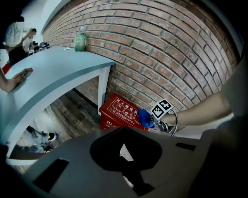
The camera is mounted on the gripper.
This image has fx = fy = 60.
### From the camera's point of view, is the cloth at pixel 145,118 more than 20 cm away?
yes

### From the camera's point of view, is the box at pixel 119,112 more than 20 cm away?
yes

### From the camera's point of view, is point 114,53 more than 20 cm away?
yes

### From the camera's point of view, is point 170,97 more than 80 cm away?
no

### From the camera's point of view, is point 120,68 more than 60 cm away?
no

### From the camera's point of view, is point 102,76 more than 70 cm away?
no

